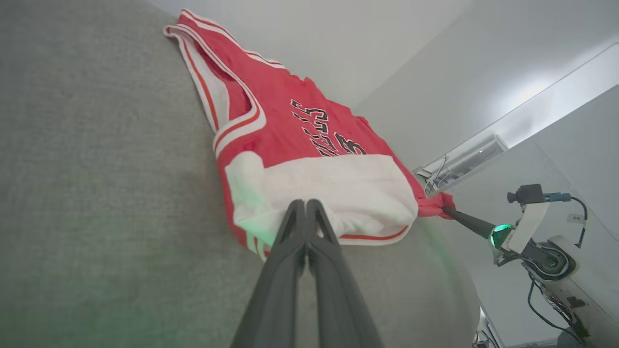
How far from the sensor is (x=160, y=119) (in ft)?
0.532

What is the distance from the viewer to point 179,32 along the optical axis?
0.741ft

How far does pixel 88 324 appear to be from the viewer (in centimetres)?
9.0

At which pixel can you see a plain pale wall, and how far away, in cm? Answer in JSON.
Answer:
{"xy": [387, 44], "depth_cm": 61.9}

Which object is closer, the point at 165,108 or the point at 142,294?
the point at 142,294

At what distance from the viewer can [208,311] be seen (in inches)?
4.87

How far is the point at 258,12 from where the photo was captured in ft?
1.491

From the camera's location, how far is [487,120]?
3.936ft

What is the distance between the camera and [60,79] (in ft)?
0.426

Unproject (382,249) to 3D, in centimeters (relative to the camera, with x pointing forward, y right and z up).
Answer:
(28.6, 8.5, -8.1)

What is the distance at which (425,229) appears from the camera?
17.35 inches

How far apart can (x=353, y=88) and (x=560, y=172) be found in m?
1.096

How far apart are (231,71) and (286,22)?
34.0 cm

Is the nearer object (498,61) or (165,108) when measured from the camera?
(165,108)

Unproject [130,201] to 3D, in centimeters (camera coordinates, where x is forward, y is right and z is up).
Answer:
(12.3, -9.6, -1.0)

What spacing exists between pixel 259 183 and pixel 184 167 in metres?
0.065

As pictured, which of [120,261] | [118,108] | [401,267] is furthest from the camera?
[401,267]

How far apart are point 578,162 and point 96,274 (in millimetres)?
1564
